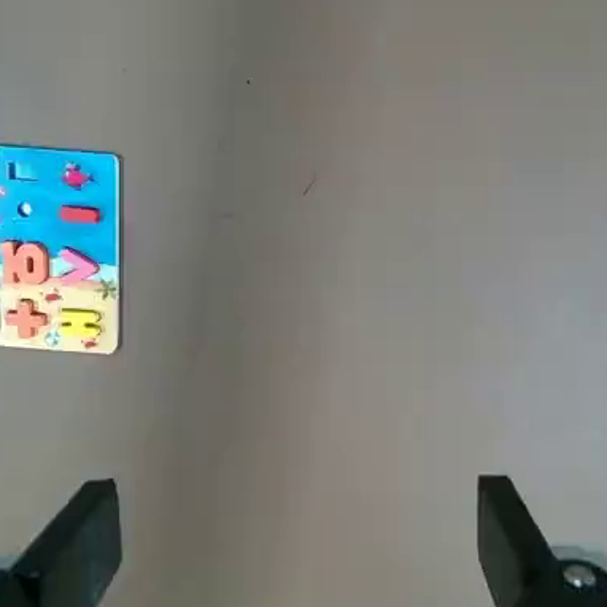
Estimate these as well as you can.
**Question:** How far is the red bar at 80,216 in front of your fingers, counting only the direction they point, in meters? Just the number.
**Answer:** 0.383

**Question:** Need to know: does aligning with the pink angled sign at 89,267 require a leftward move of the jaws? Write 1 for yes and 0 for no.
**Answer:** 1

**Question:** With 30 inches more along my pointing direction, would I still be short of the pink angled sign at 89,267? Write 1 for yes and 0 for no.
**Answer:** 0

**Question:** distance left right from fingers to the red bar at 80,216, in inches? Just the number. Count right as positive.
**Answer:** -8.5

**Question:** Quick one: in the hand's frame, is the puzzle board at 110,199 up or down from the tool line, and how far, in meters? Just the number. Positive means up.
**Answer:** 0.067

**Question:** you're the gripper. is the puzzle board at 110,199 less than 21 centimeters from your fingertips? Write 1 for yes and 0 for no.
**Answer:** 0

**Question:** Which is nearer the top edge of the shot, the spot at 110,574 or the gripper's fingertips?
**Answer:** the gripper's fingertips

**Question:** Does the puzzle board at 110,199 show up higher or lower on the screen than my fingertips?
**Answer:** higher

